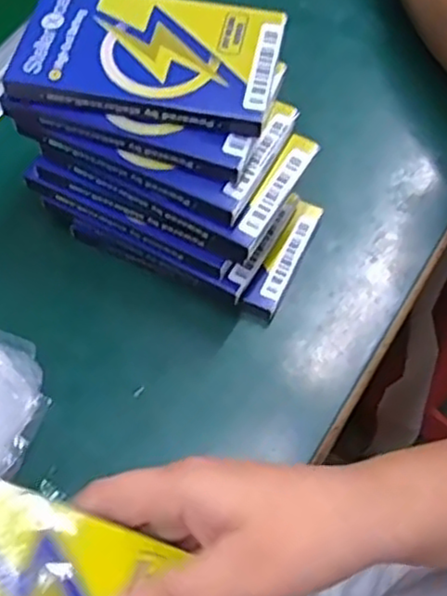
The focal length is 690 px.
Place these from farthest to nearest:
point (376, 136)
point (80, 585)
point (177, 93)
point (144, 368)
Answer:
point (376, 136), point (144, 368), point (177, 93), point (80, 585)

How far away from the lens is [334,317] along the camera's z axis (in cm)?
41.0

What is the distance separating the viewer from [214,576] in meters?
0.245

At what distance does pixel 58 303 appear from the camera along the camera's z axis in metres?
0.407

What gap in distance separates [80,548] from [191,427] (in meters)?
0.120

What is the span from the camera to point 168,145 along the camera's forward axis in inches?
13.96

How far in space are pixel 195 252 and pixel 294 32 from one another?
0.722ft

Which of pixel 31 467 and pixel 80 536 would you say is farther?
pixel 31 467

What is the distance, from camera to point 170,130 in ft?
1.168

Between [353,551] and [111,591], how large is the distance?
0.094 m

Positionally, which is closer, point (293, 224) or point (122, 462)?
point (122, 462)

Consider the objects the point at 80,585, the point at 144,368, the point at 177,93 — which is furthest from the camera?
the point at 144,368

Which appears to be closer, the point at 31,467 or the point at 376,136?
the point at 31,467

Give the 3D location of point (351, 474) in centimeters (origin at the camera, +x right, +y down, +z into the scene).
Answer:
(5.2, 7.2, 27.9)

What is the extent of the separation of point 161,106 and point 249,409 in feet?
0.542

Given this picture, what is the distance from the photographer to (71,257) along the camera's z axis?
1.386 ft

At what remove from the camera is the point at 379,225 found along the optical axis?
0.437 meters

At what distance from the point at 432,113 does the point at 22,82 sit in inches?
11.08

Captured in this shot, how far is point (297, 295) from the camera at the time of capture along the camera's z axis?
1.359 ft

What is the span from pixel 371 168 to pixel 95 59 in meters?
0.190

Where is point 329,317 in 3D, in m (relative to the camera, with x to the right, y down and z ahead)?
(0.062, 0.012, 0.410)

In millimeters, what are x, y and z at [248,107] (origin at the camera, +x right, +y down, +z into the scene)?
(12, -93, 348)

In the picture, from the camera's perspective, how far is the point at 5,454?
13.85 inches
